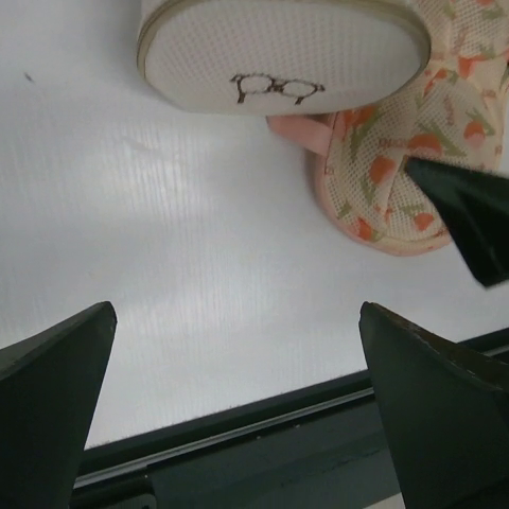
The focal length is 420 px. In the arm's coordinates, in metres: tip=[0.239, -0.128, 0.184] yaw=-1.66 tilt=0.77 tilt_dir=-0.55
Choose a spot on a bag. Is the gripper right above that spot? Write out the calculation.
Bag: pixel (235, 57)
Going straight down, the gripper lands at: (146, 238)
Offset right in the image ~ 0.035 m
Offset up in the image ~ 0.106 m
Image right, in the arm's axes = (cos(yaw), sin(yaw)) = (cos(-1.66), sin(-1.66)) = (-0.089, -0.996)
Image up, in the arm's axes = (-sin(yaw), cos(yaw)) = (0.996, -0.089)
Move = offset right * image right + offset up * image up = 0.035 * (-0.089, -0.996) + 0.106 * (0.996, -0.089) = (0.102, -0.044) m
Target = tip + move = (0.239, -0.128) + (0.102, -0.044) = (0.341, -0.172) m
Length of the move = sqrt(0.102**2 + (-0.044)**2) = 0.111 m
Lined up (within 0.02 m)? 0.111 >= 0.02, so no
